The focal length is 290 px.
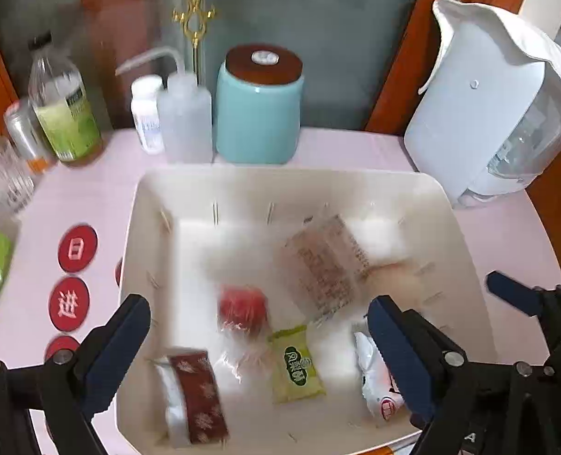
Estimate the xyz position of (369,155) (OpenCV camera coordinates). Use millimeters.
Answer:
(139, -110, 415)

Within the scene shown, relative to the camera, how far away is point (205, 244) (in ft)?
0.964

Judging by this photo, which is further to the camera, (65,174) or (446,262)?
(65,174)

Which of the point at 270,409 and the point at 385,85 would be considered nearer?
the point at 270,409

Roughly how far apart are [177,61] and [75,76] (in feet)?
0.481

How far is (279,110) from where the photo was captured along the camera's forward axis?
11.38 inches

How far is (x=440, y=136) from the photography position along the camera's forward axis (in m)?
0.334

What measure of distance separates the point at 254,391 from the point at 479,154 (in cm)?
35.8

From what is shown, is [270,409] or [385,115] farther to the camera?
[385,115]

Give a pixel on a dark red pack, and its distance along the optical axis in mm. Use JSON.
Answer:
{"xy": [198, 397], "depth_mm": 205}

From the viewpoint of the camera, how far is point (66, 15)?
8.17 inches

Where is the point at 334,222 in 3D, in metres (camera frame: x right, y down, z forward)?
(0.055, -0.005, 0.290)

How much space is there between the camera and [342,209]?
1.043 feet

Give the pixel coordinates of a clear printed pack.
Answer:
(325, 272)

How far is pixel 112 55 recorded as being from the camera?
0.287 meters

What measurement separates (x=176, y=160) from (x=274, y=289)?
19.0 cm

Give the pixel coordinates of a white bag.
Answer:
(494, 106)

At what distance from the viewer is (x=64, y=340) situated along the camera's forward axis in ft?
0.691

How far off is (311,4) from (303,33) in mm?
46

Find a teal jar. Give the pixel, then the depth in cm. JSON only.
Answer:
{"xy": [258, 106], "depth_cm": 27.9}

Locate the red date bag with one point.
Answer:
(243, 308)

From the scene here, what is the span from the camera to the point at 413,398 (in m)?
0.068

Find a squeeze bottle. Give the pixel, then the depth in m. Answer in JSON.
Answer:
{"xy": [184, 115], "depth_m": 0.268}
